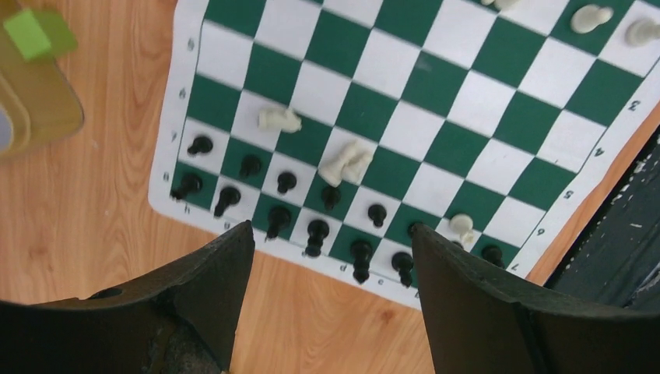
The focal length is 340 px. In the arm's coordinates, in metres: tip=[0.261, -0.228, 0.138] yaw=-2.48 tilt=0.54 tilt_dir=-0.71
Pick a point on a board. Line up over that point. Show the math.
Board: at (496, 104)
Where the gripper would land: (351, 160)
Error right in the picture ≈ 0.103 m
Error up in the picture ≈ 0.044 m
Picture right, in the arm's axes = (cos(yaw), sin(yaw)) = (cos(-2.48), sin(-2.48)) = (-0.789, -0.614)
Picture up, in the arm's axes = (-sin(yaw), cos(yaw)) = (0.614, -0.789)
Move = error right * picture right + error up * picture up = 0.103 * (-0.789, -0.614) + 0.044 * (0.614, -0.789) = (-0.054, -0.098) m
Goal = tip + move = (0.261, -0.228) + (-0.054, -0.098) = (0.207, -0.326) m
Length of the move = sqrt((-0.054)^2 + (-0.098)^2) = 0.112 m
Lined up to begin with (within 0.02 m)? 0.112 >= 0.02, so no
